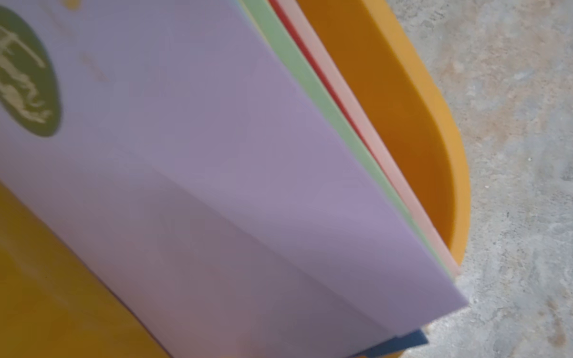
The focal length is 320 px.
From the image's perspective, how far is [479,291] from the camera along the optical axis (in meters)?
0.156

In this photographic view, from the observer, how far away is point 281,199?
7.4cm

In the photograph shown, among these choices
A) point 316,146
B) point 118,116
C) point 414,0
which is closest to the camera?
point 316,146

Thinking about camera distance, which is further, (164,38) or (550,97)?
(550,97)

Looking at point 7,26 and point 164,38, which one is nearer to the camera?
point 164,38

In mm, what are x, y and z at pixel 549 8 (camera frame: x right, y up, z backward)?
(136, 82, -156)

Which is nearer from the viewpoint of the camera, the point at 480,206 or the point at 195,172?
the point at 195,172

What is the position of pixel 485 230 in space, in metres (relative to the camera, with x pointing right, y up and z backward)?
(0.107, -0.026, -0.156)

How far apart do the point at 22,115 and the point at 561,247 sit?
242 mm

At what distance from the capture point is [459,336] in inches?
6.13

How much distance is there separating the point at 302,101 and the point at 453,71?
125 millimetres

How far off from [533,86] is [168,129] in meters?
0.176

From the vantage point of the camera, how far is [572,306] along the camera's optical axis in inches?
6.25

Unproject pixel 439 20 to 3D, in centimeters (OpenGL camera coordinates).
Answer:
(7.5, 7.1, -15.3)

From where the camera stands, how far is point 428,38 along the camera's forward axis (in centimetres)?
15.3

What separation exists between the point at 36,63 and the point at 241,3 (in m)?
0.066

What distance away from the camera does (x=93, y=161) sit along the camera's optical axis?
0.099 meters

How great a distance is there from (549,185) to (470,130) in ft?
0.184

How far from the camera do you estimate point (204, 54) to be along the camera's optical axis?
7.1 centimetres

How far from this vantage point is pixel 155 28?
7.5 cm

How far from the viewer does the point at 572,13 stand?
156mm

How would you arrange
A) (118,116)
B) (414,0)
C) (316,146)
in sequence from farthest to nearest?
(414,0) > (118,116) > (316,146)

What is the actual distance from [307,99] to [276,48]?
0.035 feet
